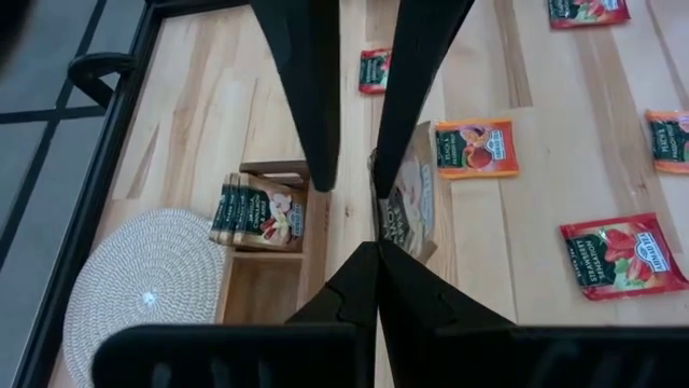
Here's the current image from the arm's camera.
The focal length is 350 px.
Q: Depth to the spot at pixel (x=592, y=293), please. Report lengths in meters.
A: 0.281 meters or so.
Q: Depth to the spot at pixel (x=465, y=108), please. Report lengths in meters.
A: 0.371 meters or so.
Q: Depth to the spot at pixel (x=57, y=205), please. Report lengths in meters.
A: 1.551 meters or so.
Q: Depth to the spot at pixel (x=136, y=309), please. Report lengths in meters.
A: 0.351 meters or so.
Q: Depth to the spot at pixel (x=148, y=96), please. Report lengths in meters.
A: 0.475 meters or so.
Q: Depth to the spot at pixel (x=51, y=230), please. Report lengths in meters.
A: 1.504 meters or so.
